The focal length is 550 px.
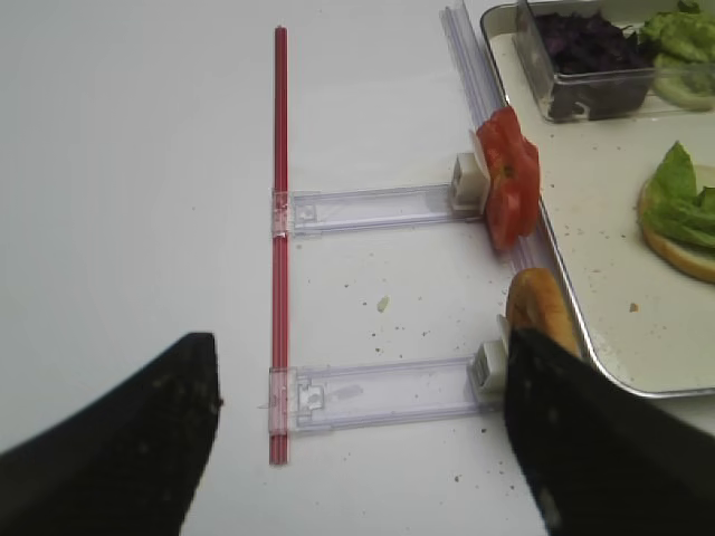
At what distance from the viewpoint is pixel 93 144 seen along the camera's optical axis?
43.4 centimetres

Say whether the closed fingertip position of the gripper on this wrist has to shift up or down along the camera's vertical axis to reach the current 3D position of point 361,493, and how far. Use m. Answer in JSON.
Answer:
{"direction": "down", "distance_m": 0.106}

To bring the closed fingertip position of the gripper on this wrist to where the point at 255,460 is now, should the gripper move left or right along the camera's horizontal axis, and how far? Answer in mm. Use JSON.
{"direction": "left", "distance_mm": 58}

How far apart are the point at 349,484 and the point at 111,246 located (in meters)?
0.227

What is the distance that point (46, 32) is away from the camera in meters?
0.509

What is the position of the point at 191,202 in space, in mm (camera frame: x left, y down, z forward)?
(122, -29, 402)

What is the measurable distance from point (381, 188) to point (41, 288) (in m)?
0.242

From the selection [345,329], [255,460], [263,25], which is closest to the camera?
[255,460]

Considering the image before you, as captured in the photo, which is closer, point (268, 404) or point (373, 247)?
point (268, 404)

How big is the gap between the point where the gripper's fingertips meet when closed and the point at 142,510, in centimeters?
5.3

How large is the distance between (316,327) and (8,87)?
1.158ft

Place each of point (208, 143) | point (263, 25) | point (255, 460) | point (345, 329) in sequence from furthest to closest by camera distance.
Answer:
1. point (263, 25)
2. point (208, 143)
3. point (345, 329)
4. point (255, 460)

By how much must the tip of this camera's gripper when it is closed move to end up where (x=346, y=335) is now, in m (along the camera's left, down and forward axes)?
(0.008, 0.030, 0.223)

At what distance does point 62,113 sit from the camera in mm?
454

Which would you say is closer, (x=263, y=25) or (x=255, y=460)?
(x=255, y=460)

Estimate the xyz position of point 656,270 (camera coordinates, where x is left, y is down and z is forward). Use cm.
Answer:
(-19.6, 1.8, 36.4)

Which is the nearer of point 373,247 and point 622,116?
point 373,247

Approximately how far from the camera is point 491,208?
36.3 centimetres

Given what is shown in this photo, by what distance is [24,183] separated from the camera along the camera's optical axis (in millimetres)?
415

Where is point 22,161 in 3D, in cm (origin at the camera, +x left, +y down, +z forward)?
(25.9, -6.3, 42.6)

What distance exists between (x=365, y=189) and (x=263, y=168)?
8.1 cm

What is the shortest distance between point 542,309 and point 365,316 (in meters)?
0.119

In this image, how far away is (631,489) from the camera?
7.2 cm

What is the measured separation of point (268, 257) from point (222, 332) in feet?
0.197

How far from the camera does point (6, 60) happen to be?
19.26 inches

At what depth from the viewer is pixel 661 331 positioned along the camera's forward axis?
13.38 inches

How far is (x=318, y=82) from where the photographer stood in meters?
0.472
